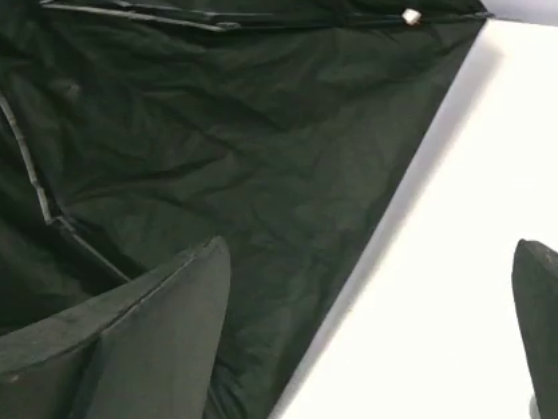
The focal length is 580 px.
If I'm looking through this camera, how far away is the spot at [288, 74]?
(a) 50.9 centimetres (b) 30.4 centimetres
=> (a) 50.9 centimetres
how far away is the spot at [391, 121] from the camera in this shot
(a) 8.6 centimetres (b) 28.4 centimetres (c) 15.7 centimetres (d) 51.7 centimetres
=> (d) 51.7 centimetres
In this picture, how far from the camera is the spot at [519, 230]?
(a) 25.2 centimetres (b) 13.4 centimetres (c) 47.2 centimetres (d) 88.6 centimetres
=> (c) 47.2 centimetres
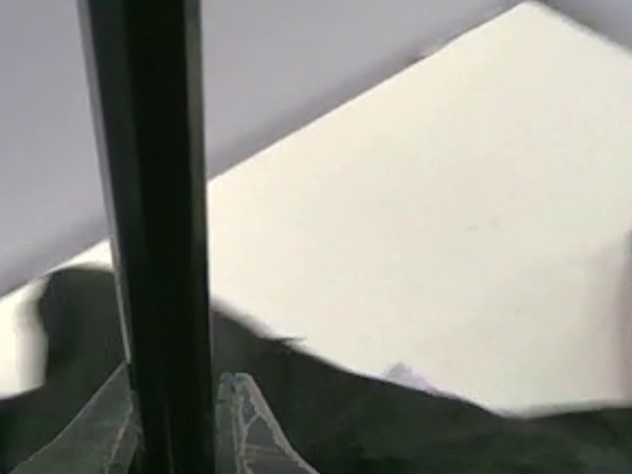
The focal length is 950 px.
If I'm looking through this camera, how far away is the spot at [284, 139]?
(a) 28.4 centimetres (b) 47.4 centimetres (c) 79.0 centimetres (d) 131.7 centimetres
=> (c) 79.0 centimetres
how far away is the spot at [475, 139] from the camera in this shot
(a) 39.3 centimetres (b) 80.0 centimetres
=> (b) 80.0 centimetres
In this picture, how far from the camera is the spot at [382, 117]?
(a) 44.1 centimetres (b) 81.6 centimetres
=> (b) 81.6 centimetres
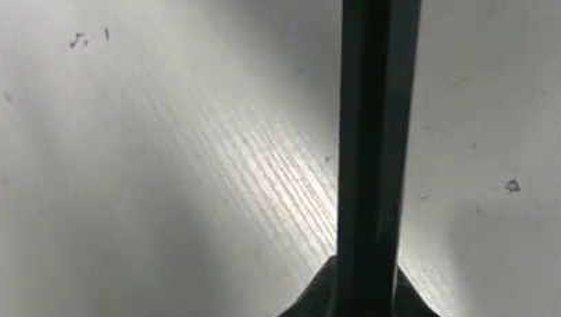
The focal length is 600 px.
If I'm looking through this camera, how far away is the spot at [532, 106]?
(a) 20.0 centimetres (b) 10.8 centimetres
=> (a) 20.0 centimetres
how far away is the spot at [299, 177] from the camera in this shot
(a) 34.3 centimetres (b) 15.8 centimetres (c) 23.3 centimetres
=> (c) 23.3 centimetres
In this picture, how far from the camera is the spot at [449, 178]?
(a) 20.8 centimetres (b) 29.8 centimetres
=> (a) 20.8 centimetres
